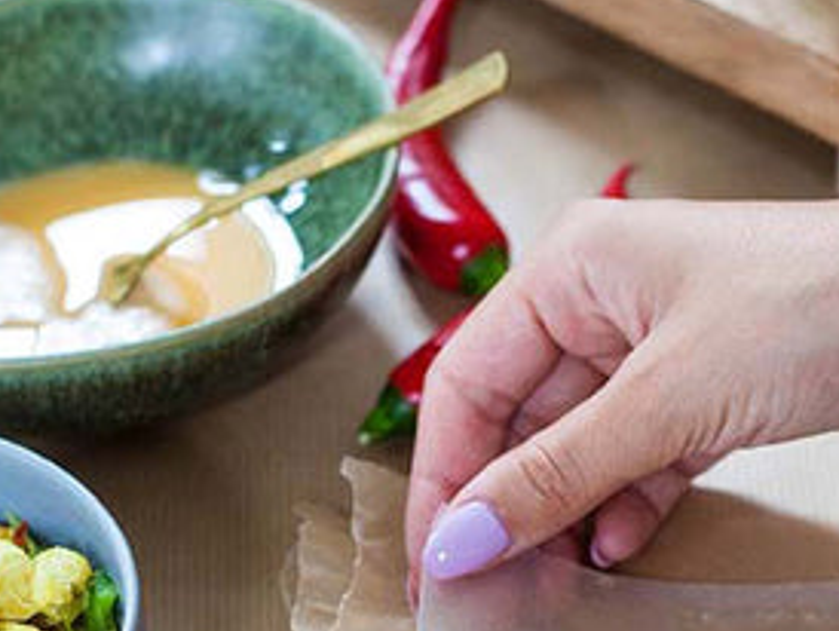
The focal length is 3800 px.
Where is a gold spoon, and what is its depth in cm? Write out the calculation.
Pixel: (323, 163)
Opposite edges: (99, 283), (506, 65)
Size in the image = √((506 - 99)² + (283 - 65)²) = 462 px
Real size ≈ 12.3 cm
Distance = focal length · real size / size in the image = 3800 · 12.3 / 462 = 101.2 cm
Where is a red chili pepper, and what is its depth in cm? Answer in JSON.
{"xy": [433, 170], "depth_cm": 108.9}
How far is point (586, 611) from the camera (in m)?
0.936
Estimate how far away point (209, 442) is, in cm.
102.6
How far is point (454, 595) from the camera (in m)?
0.925
